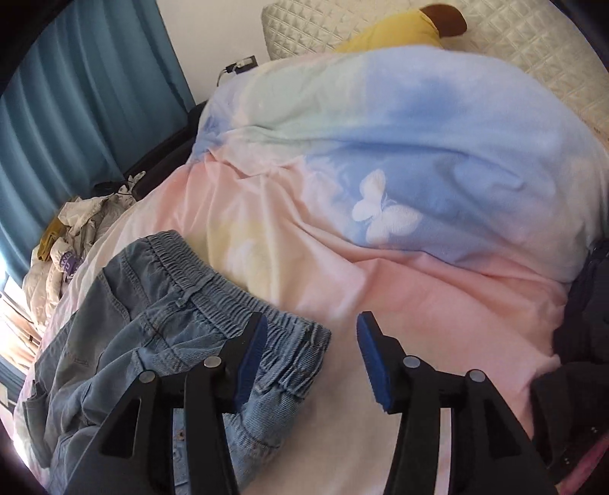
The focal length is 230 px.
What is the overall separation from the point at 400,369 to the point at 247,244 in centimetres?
23.5

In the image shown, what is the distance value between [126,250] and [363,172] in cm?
33.6

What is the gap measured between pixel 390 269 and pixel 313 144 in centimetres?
19.9

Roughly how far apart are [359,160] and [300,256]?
11.4 cm

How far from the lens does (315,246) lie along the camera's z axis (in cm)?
23.2

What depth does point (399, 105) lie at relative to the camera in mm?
167

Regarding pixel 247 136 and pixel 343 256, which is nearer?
pixel 343 256

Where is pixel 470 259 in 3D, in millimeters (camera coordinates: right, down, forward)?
(138, 3, 166)

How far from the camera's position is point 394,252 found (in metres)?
0.200

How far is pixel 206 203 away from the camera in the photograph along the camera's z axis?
37.0 centimetres

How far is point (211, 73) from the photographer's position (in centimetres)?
97.2

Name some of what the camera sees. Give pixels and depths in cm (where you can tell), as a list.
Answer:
- elastic waistband (228,300): 22.6 cm
- quilted headboard (533,57)

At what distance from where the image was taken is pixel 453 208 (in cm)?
15.6

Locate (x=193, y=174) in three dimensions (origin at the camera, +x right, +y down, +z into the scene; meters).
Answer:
(-0.268, -0.186, 0.464)

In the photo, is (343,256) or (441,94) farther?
(343,256)

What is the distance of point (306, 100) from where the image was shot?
269 mm

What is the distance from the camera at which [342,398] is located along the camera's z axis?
142 mm

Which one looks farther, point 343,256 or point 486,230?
point 343,256
